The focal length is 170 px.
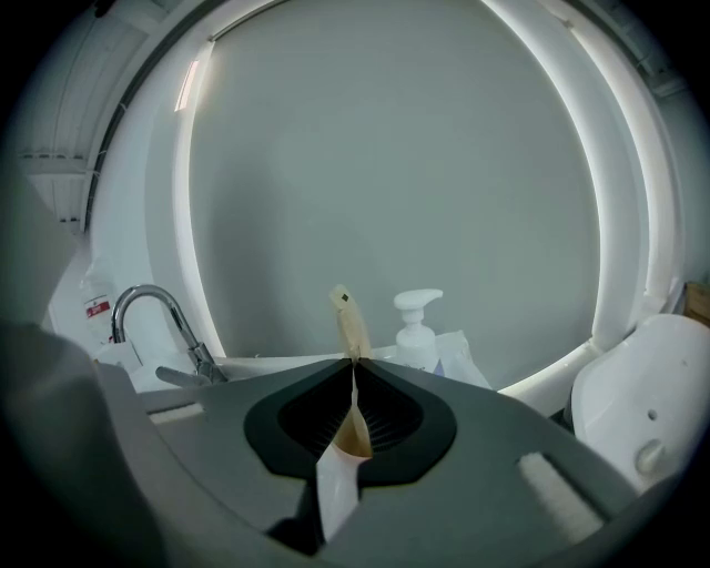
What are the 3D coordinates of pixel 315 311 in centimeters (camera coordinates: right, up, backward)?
(-11.0, -8.8, -42.7)

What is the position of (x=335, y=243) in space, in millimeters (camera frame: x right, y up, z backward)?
(-52, 81, -386)

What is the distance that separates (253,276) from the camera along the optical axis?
0.430 metres

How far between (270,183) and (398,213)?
33.7cm

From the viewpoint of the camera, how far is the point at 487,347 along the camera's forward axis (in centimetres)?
38.9

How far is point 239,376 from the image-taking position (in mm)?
286

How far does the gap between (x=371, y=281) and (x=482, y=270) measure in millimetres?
280

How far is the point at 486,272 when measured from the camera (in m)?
0.358

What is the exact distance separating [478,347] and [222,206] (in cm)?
85.5

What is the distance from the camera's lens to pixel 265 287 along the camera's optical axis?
17.01 inches

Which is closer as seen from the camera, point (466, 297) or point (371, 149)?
point (371, 149)

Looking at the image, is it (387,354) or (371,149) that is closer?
(387,354)

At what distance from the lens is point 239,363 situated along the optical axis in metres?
0.299

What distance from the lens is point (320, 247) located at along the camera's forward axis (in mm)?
393

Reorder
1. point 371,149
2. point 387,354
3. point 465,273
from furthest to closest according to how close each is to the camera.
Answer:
1. point 465,273
2. point 371,149
3. point 387,354

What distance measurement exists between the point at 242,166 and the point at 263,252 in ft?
0.868

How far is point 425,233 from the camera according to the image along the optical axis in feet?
1.178

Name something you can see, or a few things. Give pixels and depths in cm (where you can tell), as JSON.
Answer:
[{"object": "pump bottle", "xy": [416, 330], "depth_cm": 17.6}, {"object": "bamboo toothbrush", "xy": [350, 321]}]
